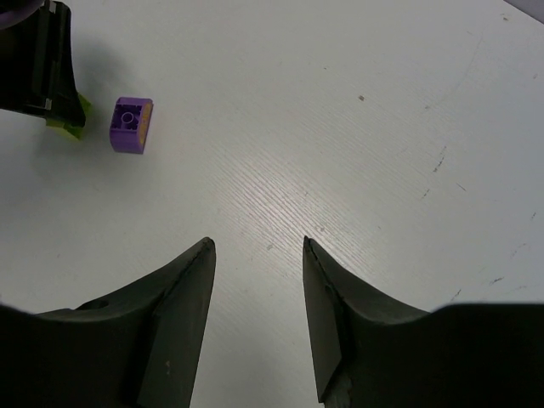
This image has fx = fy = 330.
In this image, the depth of the surface at (x=357, y=98) is roughly 375 millimetres.
The distance from the camera to the surface at (x=251, y=383) is 307 millimetres.
The z-distance from the camera to the surface at (x=67, y=179) is 363 millimetres.
